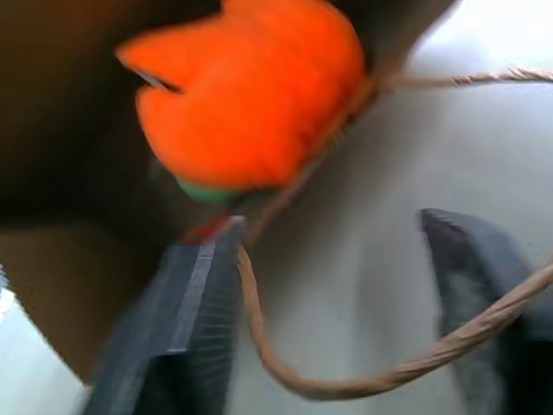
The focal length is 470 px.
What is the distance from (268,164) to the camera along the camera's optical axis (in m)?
0.158

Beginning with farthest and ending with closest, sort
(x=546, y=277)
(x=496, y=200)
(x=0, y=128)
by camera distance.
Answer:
(x=0, y=128) → (x=496, y=200) → (x=546, y=277)

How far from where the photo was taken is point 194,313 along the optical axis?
2.60 inches

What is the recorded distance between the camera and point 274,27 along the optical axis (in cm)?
16.1

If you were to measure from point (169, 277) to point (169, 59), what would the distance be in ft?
0.384

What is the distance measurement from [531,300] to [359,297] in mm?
86

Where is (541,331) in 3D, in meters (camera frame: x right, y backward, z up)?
(0.035, -0.060, -0.016)

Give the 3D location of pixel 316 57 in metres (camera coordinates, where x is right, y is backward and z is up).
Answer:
(0.014, -0.159, 0.052)

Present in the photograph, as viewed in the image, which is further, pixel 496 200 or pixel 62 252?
pixel 62 252

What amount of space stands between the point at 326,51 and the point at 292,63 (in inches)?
0.52

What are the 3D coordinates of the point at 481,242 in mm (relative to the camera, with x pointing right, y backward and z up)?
(34, -76, -6)

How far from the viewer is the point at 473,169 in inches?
5.49

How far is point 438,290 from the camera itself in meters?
0.093

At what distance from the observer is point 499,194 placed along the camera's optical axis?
130mm

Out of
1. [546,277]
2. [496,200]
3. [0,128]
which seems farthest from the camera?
[0,128]

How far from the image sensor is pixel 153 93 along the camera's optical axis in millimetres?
167

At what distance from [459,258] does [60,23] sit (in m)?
0.162

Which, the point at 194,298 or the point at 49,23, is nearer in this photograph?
the point at 194,298

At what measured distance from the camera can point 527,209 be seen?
121mm

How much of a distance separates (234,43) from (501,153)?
95 mm

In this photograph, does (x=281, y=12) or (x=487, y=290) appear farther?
(x=281, y=12)

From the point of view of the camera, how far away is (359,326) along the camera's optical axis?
141 mm

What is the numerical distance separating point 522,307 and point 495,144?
8.8 cm
